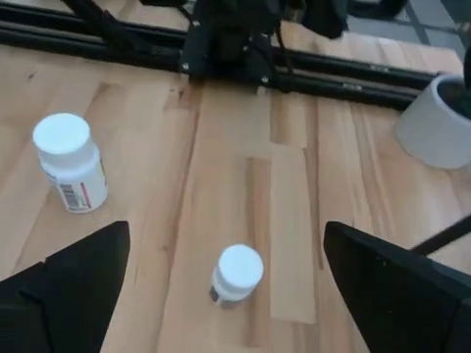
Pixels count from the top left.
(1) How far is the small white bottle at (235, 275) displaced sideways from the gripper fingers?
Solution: 1.3 centimeters to the right
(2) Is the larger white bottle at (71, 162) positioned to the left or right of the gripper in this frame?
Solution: Left
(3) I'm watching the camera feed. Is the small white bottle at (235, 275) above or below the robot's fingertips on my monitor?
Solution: Below
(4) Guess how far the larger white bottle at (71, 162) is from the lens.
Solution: Roughly 25.4 centimeters
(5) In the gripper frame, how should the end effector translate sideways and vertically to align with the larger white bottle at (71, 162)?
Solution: 11.5 centimeters to the left, 2.1 centimeters down
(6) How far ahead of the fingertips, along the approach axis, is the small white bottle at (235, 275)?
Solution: Roughly 9.4 centimeters
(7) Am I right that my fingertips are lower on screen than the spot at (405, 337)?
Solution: No
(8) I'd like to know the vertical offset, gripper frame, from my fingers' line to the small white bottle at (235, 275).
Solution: 8.9 centimeters down
